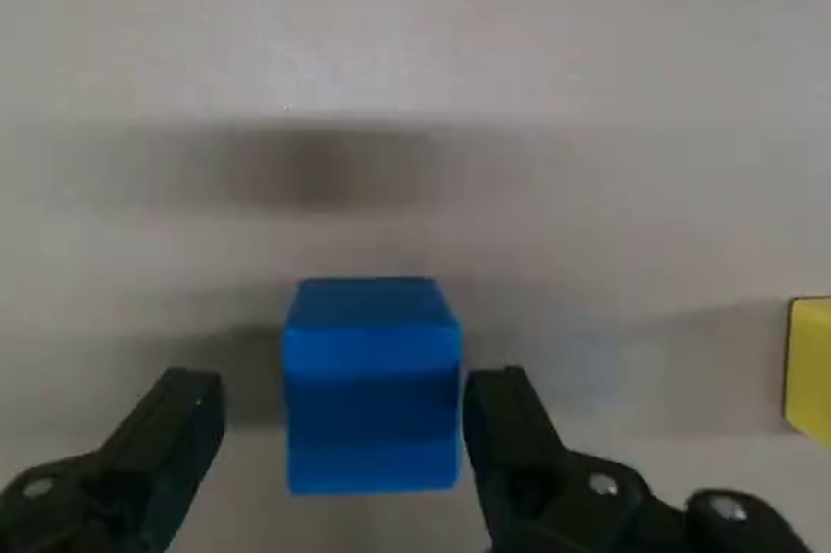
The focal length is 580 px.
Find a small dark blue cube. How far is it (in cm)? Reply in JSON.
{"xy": [373, 379], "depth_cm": 15.7}
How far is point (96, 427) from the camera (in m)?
0.20
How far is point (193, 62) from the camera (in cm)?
19.1
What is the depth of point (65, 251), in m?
0.20
